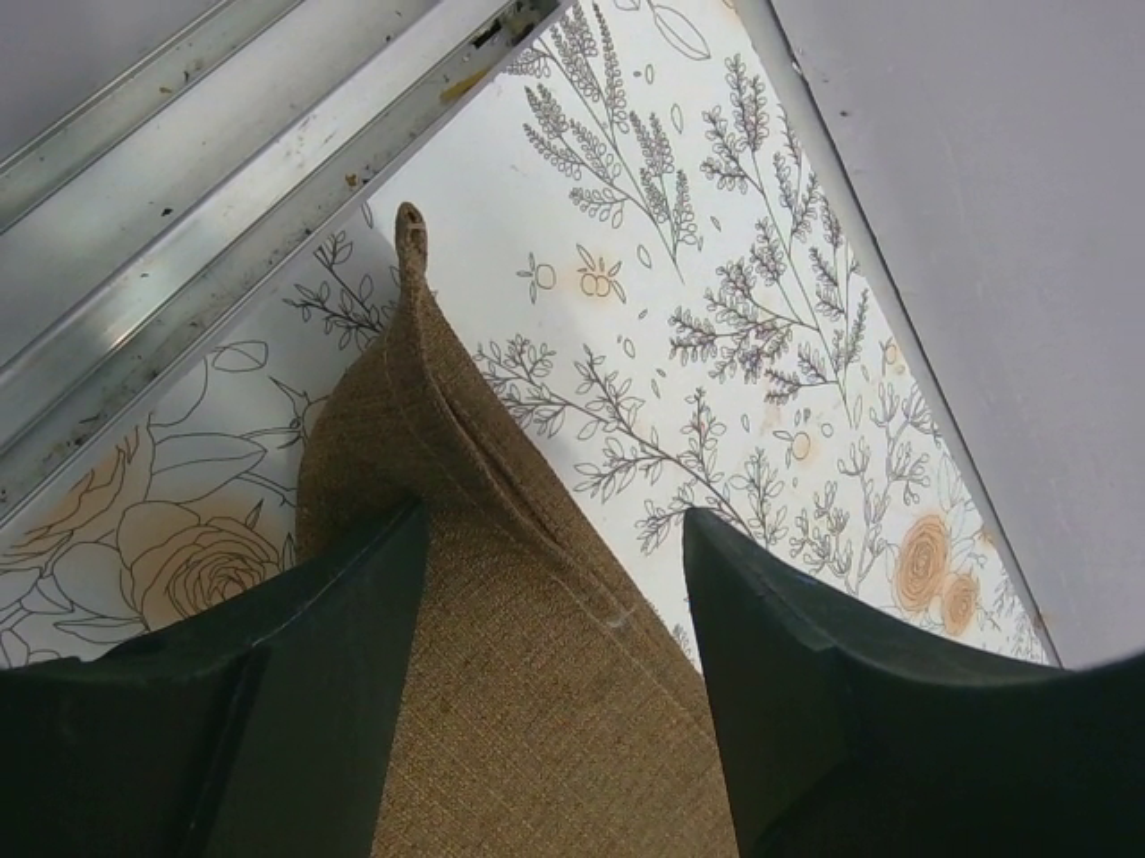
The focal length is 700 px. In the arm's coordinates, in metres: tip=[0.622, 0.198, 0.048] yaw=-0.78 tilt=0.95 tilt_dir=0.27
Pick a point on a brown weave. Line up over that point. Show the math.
Brown weave: pixel (555, 737)
Spot straight below the gripper: (533, 514)
Offset right in the image ≈ 0.015 m
Offset up in the image ≈ -0.062 m
Image right, in the arm's axes = (cos(yaw), sin(yaw)) = (cos(-0.78), sin(-0.78)) = (0.711, -0.703)
Image up, in the arm's axes = (-sin(yaw), cos(yaw)) = (0.703, 0.711)
Move = offset right * image right + offset up * image up = 0.015 * (0.711, -0.703) + (-0.062) * (0.703, 0.711) = (-0.033, -0.055) m
Goal = tip + move = (0.622, 0.198) + (-0.033, -0.055) = (0.589, 0.143) m
Distance to move = sqrt((-0.033)^2 + (-0.055)^2) = 0.064 m
Lined up already (within 0.02 m)? 0.064 >= 0.02, so no
